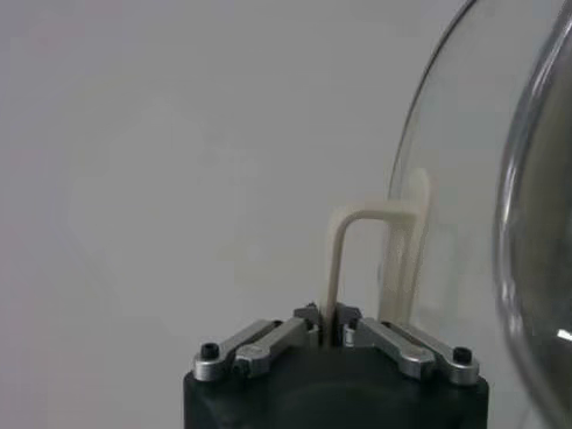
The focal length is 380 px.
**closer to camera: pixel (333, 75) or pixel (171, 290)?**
Pixel (333, 75)

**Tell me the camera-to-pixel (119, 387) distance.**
Around 554 millimetres

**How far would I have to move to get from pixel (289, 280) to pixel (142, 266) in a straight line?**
Around 193 millimetres

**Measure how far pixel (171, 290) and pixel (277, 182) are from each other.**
Around 202 millimetres

